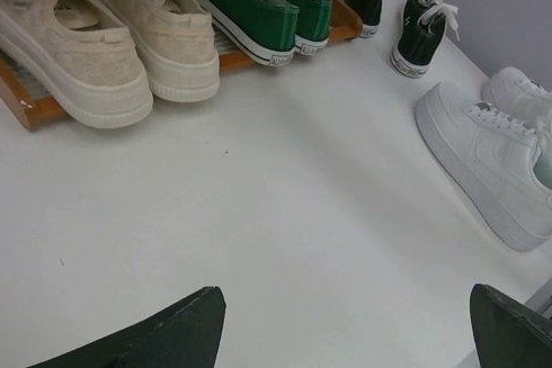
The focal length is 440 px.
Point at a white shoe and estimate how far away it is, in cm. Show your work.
Position in the image: (500, 161)
Endpoints: (461, 186), (534, 129)
Apparent size = sqrt((534 - 461)^2 + (186 - 129)^2) = 93 px
Actual size: about 11.4 cm
Depth = focal length * actual size / apparent size = 440 * 11.4 / 93 = 53.9 cm
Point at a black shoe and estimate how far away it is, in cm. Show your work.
Position in the image: (428, 15)
Endpoints: (394, 64), (442, 1)
Apparent size = sqrt((442 - 394)^2 + (64 - 1)^2) = 79 px
Actual size: about 13.1 cm
Depth = focal length * actual size / apparent size = 440 * 13.1 / 79 = 73.0 cm
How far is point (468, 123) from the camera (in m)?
0.59
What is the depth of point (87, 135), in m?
0.44
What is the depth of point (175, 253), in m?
0.41
